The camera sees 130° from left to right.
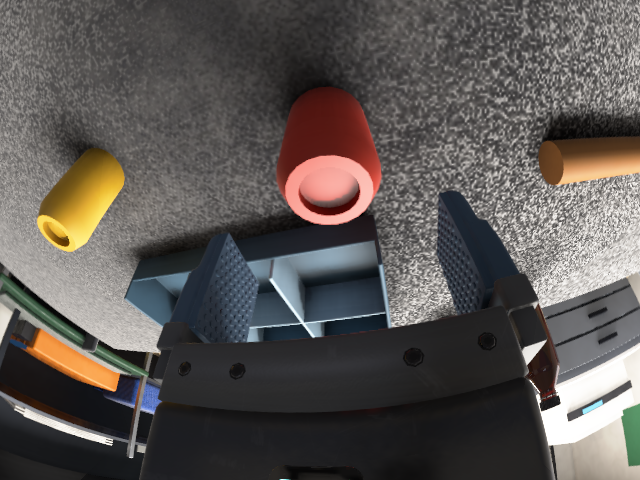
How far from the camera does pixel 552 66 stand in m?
0.138

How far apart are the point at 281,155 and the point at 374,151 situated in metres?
0.046

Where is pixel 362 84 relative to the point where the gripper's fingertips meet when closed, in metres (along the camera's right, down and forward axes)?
(0.021, -0.108, 0.041)

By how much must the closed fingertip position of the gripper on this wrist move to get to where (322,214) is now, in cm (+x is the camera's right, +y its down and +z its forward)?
(-0.7, -1.5, 1.8)

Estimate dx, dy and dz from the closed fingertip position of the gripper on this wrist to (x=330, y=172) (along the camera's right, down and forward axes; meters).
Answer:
(-0.003, -0.035, 0.005)

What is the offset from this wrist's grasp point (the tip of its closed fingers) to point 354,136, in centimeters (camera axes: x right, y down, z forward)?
(0.8, -5.1, -0.4)

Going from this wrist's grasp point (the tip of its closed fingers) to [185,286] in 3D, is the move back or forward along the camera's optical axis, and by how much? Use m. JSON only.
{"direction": "back", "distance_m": 0.026}

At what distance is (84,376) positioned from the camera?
1447 millimetres

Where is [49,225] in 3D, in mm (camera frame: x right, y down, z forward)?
(-228, -12, 160)

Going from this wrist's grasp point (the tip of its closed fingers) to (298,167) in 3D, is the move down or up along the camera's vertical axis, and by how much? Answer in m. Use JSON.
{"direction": "up", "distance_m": 0.035}

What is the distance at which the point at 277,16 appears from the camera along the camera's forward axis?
0.136m

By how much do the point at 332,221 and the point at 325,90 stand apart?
0.295 ft

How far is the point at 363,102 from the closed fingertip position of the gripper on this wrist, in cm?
11.4

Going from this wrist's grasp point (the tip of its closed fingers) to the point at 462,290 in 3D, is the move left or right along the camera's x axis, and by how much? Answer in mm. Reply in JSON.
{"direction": "right", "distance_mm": 45}

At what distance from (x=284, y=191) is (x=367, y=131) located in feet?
0.190

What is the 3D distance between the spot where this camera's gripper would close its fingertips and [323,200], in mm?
30

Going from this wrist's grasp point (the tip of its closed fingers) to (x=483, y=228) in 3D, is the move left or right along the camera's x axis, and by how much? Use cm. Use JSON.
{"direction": "right", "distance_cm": 4.9}

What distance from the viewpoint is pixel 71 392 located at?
5.600ft

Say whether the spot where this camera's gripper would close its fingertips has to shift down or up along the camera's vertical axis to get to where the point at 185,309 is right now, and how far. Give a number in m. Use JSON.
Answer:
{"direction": "down", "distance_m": 0.024}

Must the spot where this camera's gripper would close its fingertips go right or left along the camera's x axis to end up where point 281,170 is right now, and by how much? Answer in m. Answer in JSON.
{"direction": "left", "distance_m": 0.027}
